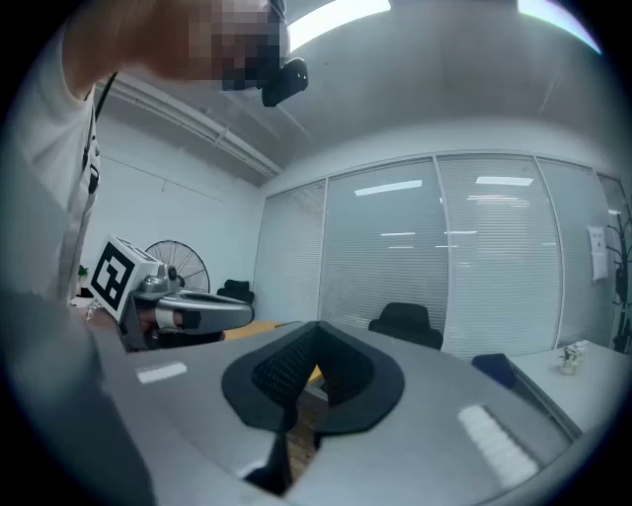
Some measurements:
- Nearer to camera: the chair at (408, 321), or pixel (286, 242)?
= chair at (408, 321)
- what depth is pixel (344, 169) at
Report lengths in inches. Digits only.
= 57.6
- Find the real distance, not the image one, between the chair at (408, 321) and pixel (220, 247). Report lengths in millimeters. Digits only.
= 2130
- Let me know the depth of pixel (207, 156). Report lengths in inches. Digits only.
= 62.7
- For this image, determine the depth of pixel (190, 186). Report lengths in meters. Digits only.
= 1.448
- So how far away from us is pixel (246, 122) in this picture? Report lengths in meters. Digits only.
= 1.848
